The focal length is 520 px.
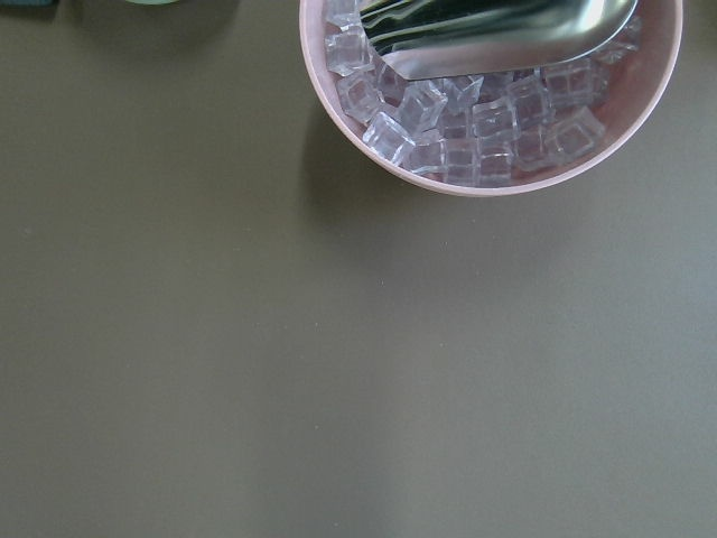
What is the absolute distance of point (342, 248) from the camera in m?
0.363

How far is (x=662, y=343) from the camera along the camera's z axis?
34.4 centimetres

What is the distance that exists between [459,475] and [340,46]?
0.286 meters

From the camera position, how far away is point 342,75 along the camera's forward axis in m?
0.318

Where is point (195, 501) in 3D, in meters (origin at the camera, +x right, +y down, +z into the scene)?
(-0.113, 0.162, 0.357)

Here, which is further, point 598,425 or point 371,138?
point 598,425

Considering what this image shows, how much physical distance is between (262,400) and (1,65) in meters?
0.322

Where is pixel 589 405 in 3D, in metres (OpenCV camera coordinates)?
(0.153, 0.092, 0.344)

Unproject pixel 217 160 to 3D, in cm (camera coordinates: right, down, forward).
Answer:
(-10.3, -7.7, 37.4)

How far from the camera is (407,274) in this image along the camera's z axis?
35.9cm

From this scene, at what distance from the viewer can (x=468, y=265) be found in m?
0.357

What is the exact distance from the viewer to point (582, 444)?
34.3cm

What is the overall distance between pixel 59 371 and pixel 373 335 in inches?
8.91

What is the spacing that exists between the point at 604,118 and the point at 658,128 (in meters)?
0.077

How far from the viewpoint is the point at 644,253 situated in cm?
34.9

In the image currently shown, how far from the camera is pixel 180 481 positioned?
0.359 metres

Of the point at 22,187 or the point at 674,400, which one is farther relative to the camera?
the point at 22,187

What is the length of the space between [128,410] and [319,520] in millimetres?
154

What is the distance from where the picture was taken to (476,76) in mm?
309

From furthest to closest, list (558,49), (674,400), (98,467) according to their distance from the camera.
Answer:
(98,467), (674,400), (558,49)

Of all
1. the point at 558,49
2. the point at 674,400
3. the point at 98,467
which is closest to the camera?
the point at 558,49

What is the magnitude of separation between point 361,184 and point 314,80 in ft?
0.321
